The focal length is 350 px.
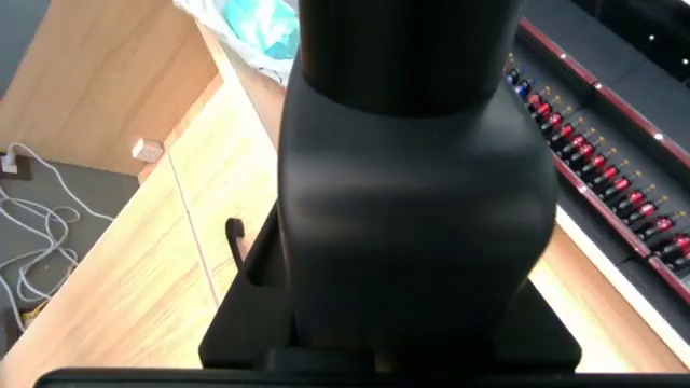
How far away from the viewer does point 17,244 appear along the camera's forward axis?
1030 mm

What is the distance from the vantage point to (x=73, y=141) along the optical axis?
48.15 inches

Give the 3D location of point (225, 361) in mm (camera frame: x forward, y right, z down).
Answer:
(69, -23, 33)

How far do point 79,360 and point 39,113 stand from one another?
40.05 inches

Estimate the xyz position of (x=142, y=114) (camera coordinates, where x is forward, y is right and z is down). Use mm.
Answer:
(1251, -718, -281)

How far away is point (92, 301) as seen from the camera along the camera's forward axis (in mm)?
468

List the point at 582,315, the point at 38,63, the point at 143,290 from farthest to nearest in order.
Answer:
the point at 38,63 → the point at 582,315 → the point at 143,290

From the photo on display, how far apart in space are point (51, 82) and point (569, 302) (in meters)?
1.433

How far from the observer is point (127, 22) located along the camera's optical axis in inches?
40.33

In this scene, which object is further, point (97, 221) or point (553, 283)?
point (97, 221)

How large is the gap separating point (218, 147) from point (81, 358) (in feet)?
1.136

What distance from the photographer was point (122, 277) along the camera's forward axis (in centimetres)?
43.4

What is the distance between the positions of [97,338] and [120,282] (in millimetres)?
80

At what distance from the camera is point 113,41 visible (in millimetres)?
1045

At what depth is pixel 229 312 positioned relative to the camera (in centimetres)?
7.7

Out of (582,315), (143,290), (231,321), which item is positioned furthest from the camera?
(582,315)

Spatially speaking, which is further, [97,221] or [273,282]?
[97,221]

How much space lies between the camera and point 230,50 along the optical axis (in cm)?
41.7

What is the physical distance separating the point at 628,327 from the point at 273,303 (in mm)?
585

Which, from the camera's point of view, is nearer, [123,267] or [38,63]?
[123,267]

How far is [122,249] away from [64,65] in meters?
0.925

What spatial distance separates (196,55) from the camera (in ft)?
3.853

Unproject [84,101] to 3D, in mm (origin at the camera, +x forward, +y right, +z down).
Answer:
(1137, -843, -299)
